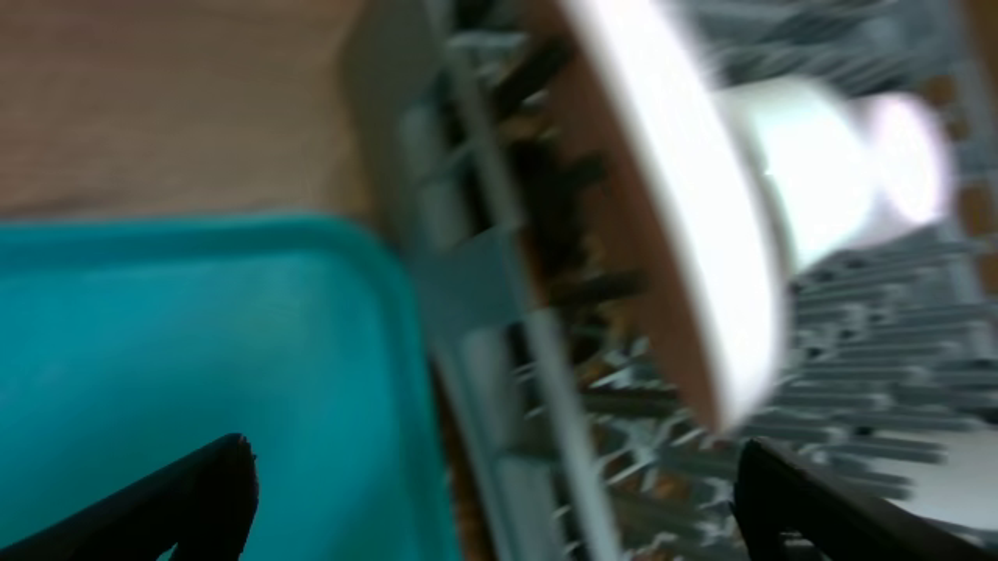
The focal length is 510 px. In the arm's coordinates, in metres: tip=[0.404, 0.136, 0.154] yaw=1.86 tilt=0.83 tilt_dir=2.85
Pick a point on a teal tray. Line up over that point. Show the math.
Teal tray: at (195, 329)
Going straight down, the gripper lands at: (316, 423)
Gap right in the picture ≈ -0.052 m
Gap up in the picture ≈ 0.038 m
Picture right, in the arm's axes = (cos(yaw), sin(yaw)) = (cos(1.86), sin(1.86)) = (-0.285, 0.958)
Picture up, in the arm's axes = (-sin(yaw), cos(yaw)) = (-0.958, -0.285)
Move = gap right × picture right + gap up × picture up = -0.052 × (-0.285, 0.958) + 0.038 × (-0.958, -0.285) = (-0.022, -0.061) m
Target = tip + move = (0.404, 0.136) + (-0.022, -0.061) = (0.382, 0.075) m
Length of the move = √((-0.022)² + (-0.061)²) = 0.065 m
Lined up already (within 0.02 m)? 0.065 ≥ 0.02, so no
